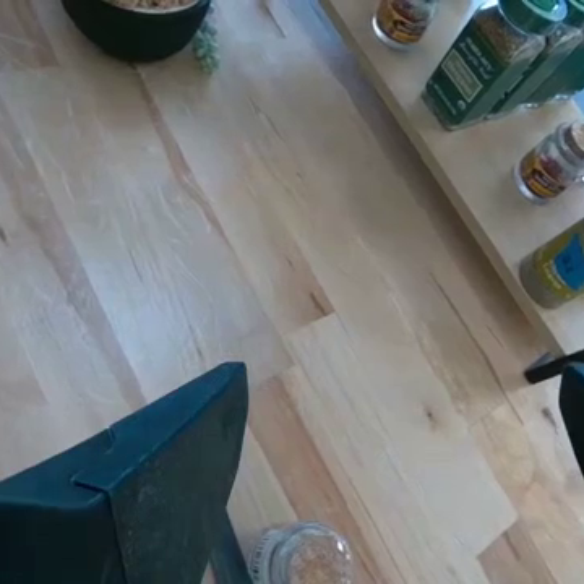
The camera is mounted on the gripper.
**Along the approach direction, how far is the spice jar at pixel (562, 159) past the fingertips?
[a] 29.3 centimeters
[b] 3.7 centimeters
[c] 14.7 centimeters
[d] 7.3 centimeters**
a

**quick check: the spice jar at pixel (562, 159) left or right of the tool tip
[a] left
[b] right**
b

